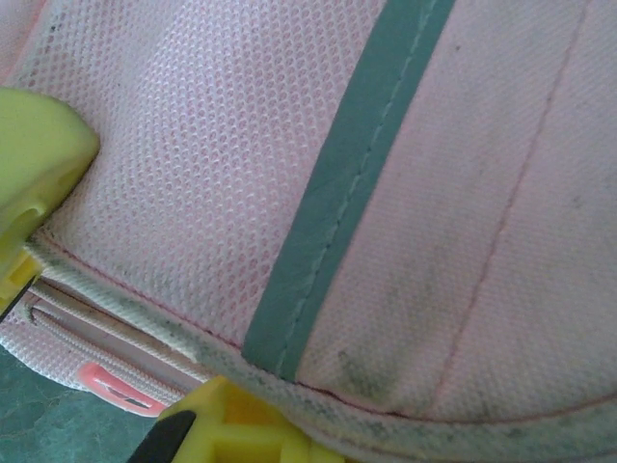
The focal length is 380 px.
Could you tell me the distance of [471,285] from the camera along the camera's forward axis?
67mm

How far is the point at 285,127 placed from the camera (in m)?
0.079

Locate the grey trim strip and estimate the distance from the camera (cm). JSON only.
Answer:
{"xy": [337, 183], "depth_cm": 7.0}

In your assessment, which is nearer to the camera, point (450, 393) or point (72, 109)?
point (450, 393)

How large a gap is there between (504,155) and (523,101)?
1.1 centimetres

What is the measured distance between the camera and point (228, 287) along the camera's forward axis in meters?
0.074

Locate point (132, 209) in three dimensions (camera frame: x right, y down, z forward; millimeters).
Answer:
(-38, -4, 80)

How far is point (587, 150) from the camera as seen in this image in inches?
2.68

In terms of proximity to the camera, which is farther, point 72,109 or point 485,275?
point 72,109

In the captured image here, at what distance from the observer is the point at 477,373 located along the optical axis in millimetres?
63

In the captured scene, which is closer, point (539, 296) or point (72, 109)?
point (539, 296)

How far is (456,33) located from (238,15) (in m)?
0.047

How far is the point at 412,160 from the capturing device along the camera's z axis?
0.070 m

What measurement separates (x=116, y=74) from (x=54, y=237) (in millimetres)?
41

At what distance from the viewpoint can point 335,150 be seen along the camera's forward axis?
2.82 inches

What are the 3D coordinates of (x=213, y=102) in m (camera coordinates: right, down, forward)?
(-0.022, -0.028, 0.083)

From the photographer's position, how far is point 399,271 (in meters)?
0.068
